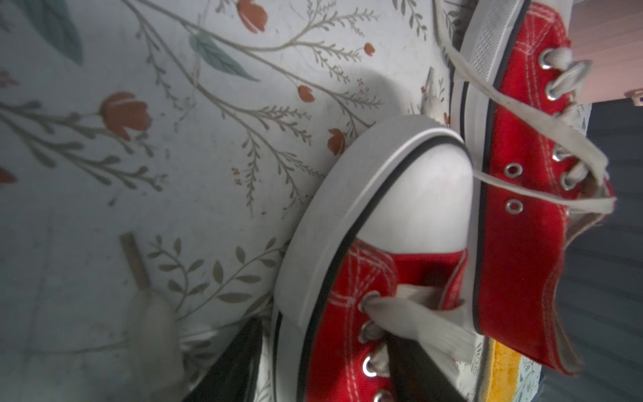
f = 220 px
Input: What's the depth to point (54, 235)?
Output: 0.061 metres
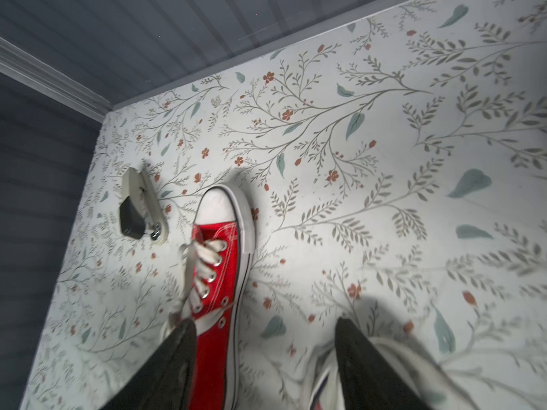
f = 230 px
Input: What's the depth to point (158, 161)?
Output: 0.425 metres
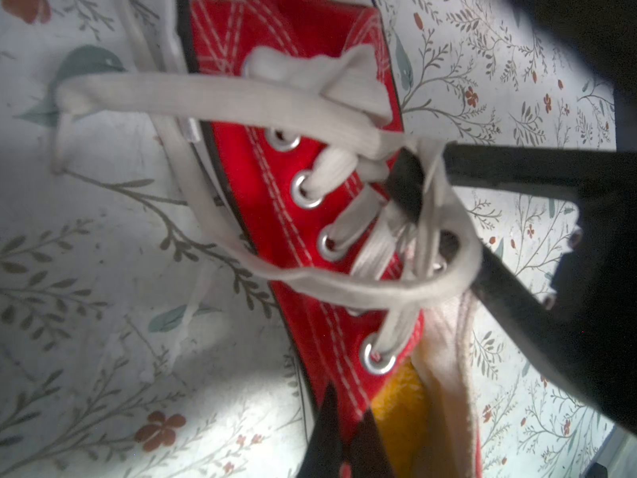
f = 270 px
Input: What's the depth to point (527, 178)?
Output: 0.067 metres
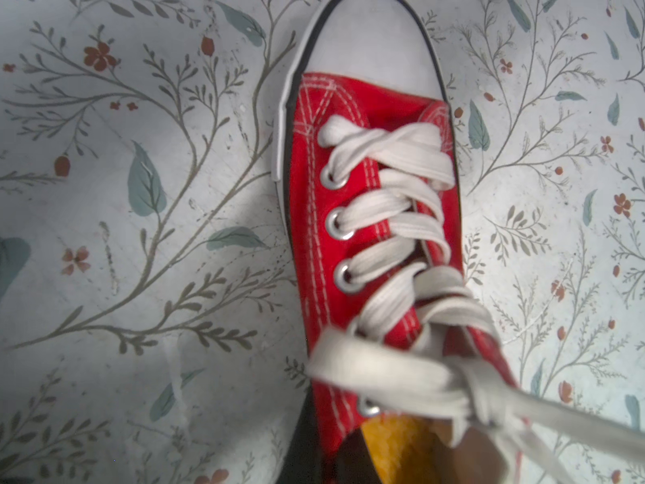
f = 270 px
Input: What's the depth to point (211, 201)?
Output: 0.127 metres
